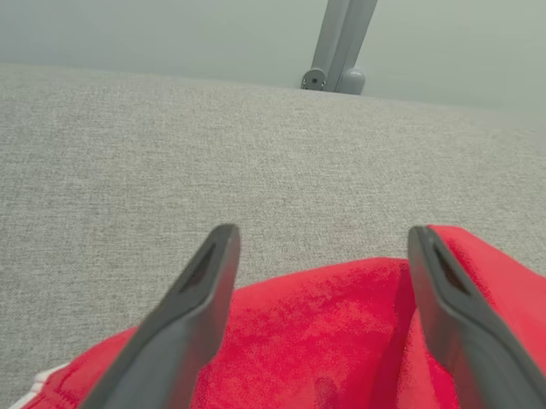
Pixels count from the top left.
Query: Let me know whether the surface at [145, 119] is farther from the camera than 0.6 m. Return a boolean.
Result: false
